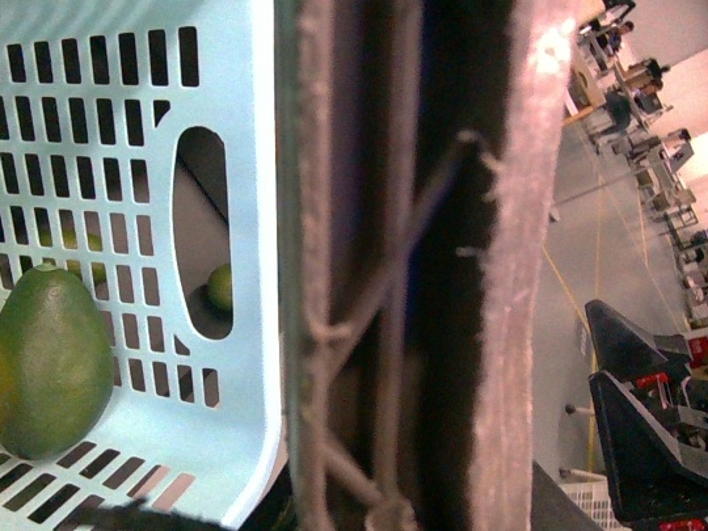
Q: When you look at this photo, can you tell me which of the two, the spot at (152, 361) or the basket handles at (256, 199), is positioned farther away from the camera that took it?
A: The spot at (152, 361) is further away.
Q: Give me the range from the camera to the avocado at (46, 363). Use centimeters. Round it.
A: About 25 centimeters.
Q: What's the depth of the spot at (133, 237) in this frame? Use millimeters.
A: It's roughly 271 millimeters from the lens.
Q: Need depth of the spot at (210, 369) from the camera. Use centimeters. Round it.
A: Maybe 28 centimeters.
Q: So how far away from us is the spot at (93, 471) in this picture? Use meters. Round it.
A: Its depth is about 0.27 meters.
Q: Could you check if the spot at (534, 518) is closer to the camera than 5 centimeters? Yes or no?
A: no
